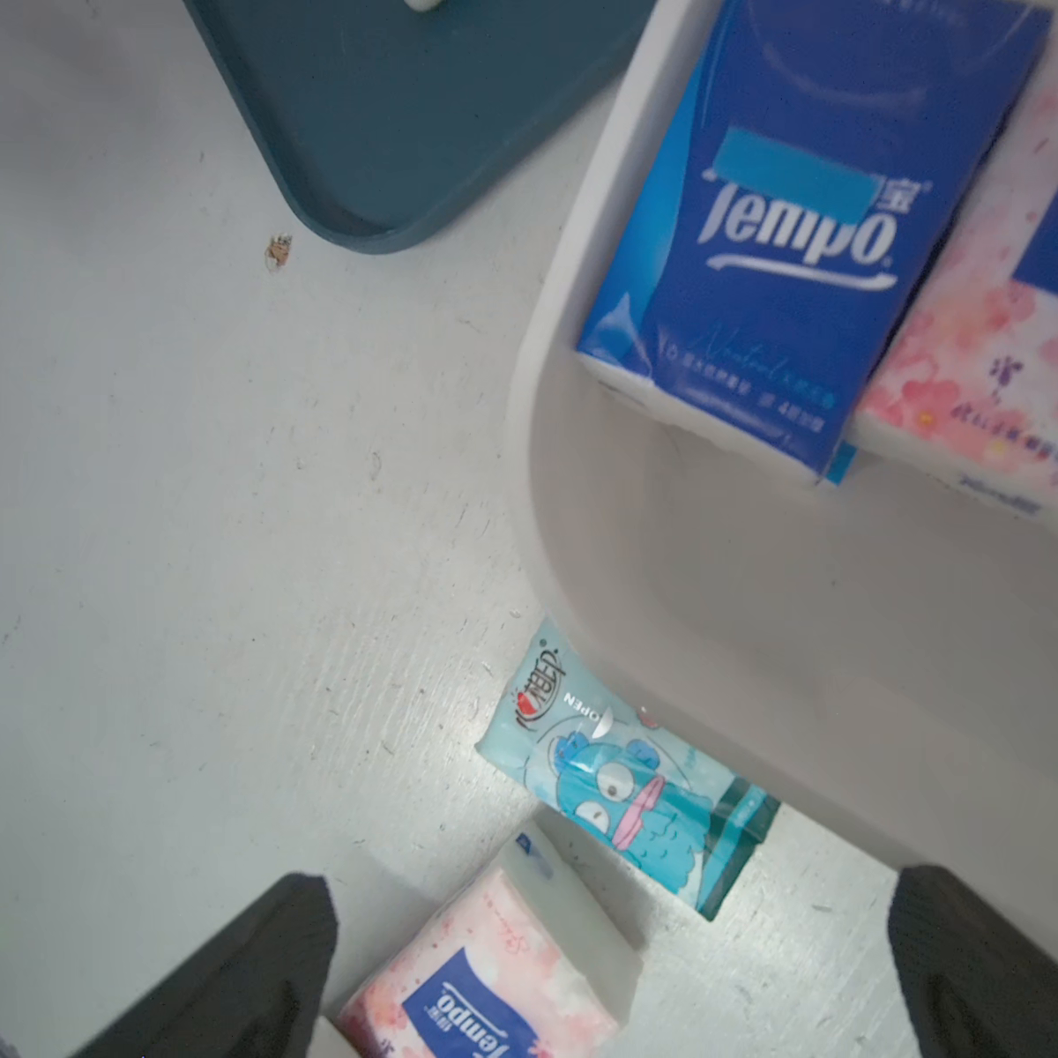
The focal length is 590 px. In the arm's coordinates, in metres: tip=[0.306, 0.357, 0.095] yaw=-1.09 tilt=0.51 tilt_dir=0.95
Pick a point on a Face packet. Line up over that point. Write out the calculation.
Face packet: pixel (610, 769)
Going straight down, the gripper lands at: (638, 757)
Gap right in the picture ≈ -0.008 m
Gap up in the picture ≈ -0.005 m
Picture right, in the arm's axes = (cos(yaw), sin(yaw)) = (cos(-1.09), sin(-1.09)) = (0.462, -0.887)
Picture up, in the arm's axes = (-sin(yaw), cos(yaw)) = (0.887, 0.462)
Move = gap right × picture right + gap up × picture up = -0.008 × (0.462, -0.887) + (-0.005) × (0.887, 0.462) = (-0.008, 0.005) m
Target = tip + move = (0.306, 0.357) + (-0.008, 0.005) = (0.298, 0.362) m
Length of the move = √((-0.008)² + 0.005²) = 0.009 m
Already lined up (within 0.02 m)? 0.009 < 0.02, so yes
